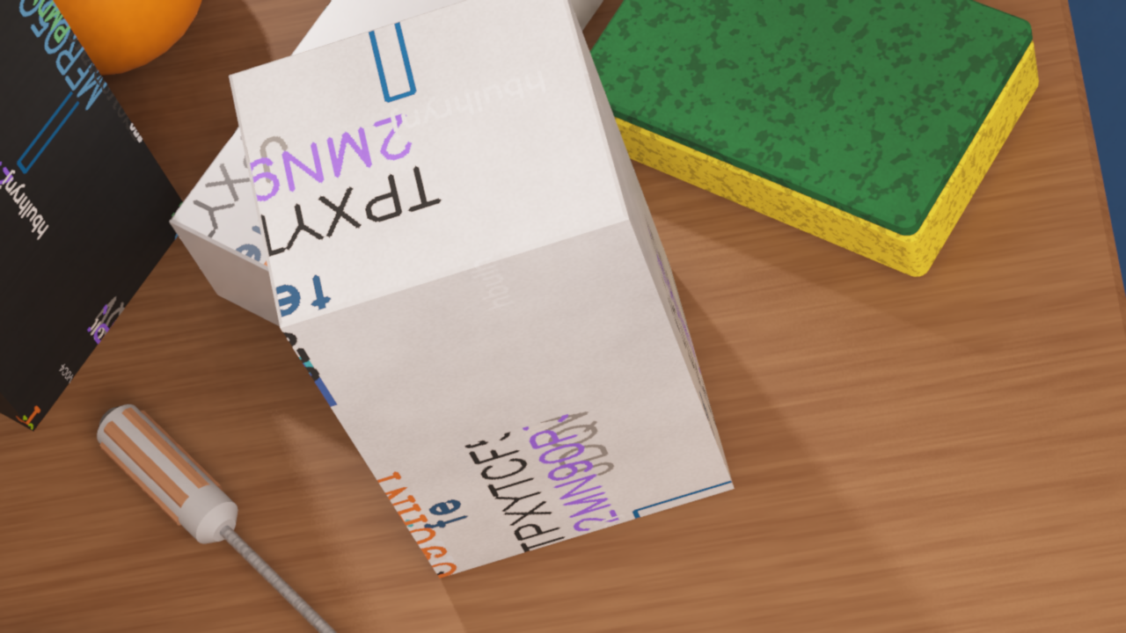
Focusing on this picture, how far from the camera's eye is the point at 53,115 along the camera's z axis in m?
0.703

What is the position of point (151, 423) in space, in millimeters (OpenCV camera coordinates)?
(-102, 27, 735)

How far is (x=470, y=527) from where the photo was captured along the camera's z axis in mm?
688

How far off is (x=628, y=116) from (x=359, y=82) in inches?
4.85

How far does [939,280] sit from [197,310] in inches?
7.48

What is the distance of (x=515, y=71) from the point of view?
0.612 m

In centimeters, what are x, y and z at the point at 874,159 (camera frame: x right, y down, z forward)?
(7.4, -3.7, 70.5)

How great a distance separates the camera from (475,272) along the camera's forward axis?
594mm

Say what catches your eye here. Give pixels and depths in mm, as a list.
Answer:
- box [478,278]: 596 mm
- screwdriver [185,491]: 719 mm

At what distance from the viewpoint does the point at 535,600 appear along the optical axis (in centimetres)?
70.0

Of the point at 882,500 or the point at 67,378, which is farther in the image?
the point at 67,378

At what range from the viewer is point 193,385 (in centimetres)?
74.8

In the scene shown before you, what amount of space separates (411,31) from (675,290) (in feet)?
0.405

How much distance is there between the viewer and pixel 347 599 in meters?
0.711

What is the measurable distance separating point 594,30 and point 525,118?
171 mm

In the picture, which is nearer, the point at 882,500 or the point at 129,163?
the point at 882,500

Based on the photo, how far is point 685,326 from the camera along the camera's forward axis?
0.713 m

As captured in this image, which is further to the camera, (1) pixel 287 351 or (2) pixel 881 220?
(1) pixel 287 351
